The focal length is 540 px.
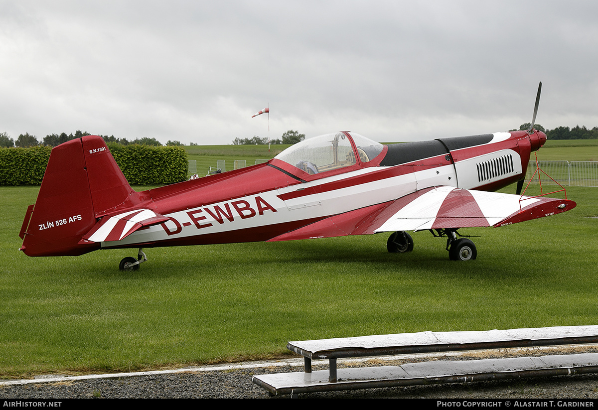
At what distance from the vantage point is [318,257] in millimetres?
11531

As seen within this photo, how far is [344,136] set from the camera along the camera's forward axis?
10.8 meters

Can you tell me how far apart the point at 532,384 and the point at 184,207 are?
650 centimetres

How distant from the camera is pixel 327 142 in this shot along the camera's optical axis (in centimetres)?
1073

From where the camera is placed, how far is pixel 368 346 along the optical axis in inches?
164

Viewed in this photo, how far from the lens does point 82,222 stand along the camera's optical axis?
29.4 ft

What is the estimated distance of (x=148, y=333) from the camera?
6148 millimetres

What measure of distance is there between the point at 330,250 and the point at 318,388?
27.2 ft

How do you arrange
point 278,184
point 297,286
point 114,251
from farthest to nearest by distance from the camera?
point 114,251 > point 278,184 > point 297,286

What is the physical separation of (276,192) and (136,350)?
199 inches

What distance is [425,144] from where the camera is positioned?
456 inches

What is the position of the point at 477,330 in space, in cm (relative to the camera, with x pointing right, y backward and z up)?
(199, -600, -139)

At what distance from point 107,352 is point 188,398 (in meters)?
1.65

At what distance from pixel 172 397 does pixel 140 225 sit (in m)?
4.80

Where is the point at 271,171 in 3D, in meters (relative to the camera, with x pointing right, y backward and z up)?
(-0.53, -10.29, 0.64)

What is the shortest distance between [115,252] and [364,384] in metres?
9.46

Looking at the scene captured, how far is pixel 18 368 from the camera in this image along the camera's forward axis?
505cm

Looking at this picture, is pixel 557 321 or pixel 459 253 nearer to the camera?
pixel 557 321

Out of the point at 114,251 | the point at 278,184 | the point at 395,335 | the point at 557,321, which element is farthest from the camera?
the point at 114,251

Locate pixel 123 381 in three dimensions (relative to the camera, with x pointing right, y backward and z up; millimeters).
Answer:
(-1507, -4629, -1517)

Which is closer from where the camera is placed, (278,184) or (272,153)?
(278,184)

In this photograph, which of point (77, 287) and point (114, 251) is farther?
point (114, 251)

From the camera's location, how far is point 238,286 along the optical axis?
8539 mm
